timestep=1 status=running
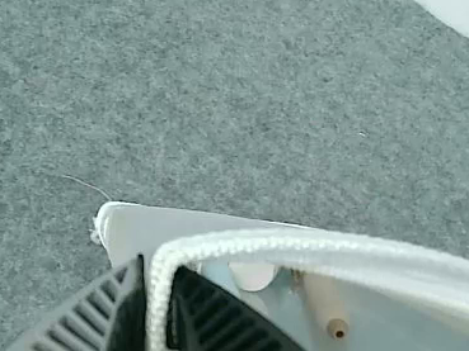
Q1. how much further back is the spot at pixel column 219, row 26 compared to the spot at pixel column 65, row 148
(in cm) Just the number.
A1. 9.2

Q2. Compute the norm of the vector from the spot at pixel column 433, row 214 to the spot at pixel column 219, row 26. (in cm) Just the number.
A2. 20.3

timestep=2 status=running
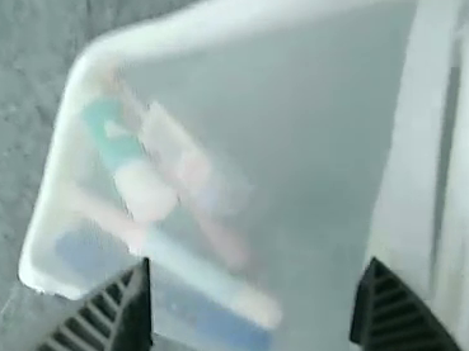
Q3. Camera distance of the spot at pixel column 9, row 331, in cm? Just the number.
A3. 30.6

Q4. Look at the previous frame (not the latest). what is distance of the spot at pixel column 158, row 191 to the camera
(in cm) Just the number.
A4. 34.2

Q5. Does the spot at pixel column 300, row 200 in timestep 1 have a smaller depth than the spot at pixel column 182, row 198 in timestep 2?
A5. no

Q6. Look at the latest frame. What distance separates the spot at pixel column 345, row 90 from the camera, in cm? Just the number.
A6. 25.8

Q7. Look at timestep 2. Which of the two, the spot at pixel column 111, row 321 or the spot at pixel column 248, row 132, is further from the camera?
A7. spot at pixel column 248, row 132

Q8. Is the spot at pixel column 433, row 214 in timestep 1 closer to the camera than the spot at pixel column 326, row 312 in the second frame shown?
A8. no

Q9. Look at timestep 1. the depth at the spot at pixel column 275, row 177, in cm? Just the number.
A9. 37.4

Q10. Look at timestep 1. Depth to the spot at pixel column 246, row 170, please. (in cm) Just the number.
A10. 37.0

